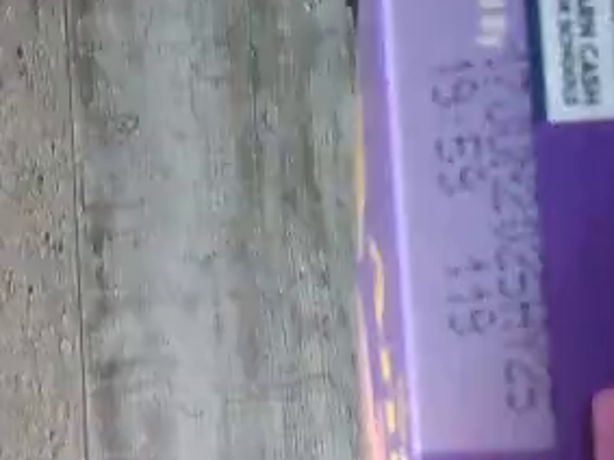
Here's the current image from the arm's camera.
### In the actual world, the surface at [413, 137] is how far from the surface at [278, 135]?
27.9 cm

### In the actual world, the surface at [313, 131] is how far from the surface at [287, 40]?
2.9 cm

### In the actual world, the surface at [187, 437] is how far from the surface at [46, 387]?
4.4 cm

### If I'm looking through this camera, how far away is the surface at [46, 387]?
39.0 cm

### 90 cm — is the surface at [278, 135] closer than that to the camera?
Yes

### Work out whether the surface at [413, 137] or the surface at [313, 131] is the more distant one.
The surface at [313, 131]

